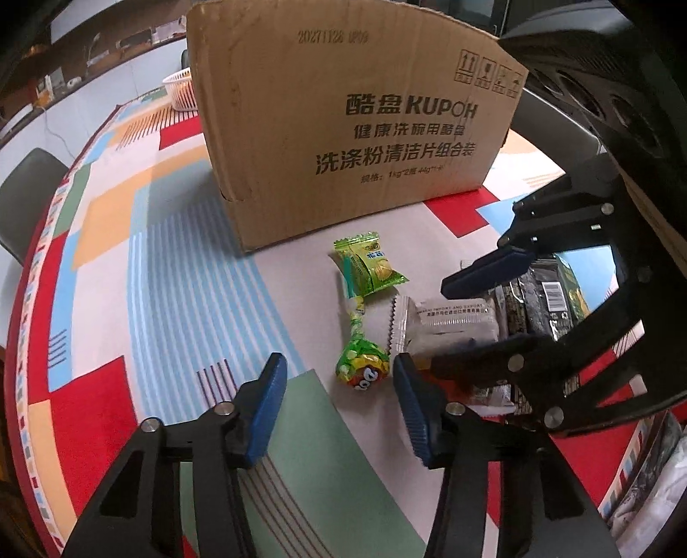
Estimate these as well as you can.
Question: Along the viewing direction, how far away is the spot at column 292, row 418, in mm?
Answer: 118 millimeters

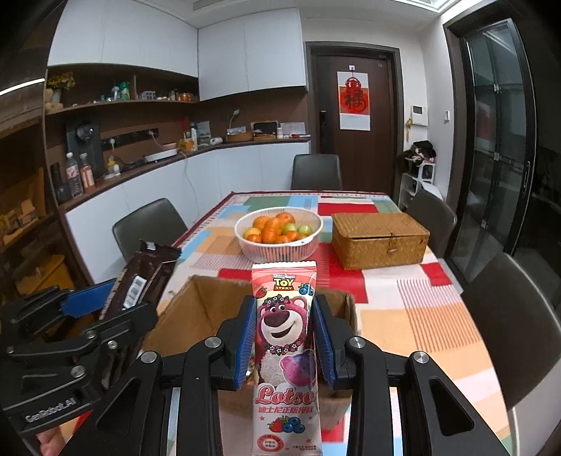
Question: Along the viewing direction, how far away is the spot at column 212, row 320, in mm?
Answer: 343 millimeters

